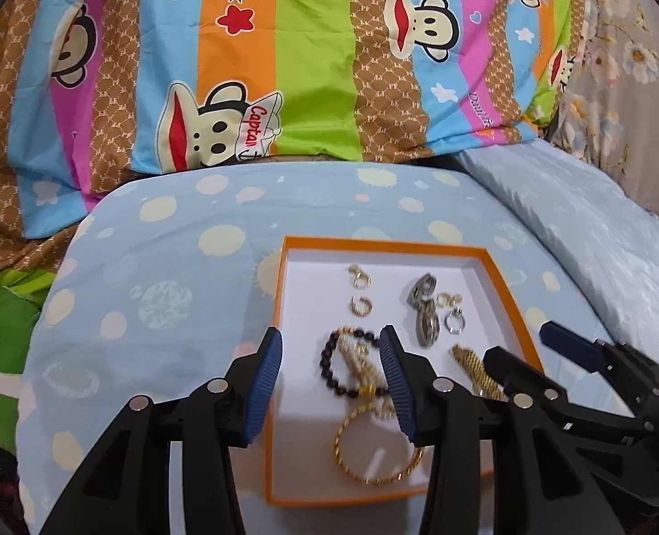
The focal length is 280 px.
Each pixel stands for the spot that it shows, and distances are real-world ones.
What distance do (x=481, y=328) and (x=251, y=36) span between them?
53.2cm

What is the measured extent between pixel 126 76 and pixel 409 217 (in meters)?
0.534

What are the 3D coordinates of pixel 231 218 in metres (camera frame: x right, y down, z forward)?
(-0.111, -0.055, 0.297)

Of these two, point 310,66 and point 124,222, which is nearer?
point 124,222

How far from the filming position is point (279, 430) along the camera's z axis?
157mm

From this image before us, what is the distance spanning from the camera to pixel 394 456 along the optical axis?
149mm

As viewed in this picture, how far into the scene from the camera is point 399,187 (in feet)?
1.270

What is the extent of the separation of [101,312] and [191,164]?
28.3 centimetres

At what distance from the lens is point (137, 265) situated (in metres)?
0.233

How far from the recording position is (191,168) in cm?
39.0

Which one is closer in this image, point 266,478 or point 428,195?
point 266,478

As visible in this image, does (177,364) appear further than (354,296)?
No

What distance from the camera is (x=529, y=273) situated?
0.289m

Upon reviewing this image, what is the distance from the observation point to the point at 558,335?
5.30 inches

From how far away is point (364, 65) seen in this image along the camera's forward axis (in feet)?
1.383

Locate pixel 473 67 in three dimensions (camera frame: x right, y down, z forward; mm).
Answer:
(352, -482, 475)

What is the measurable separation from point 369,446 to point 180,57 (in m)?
0.530
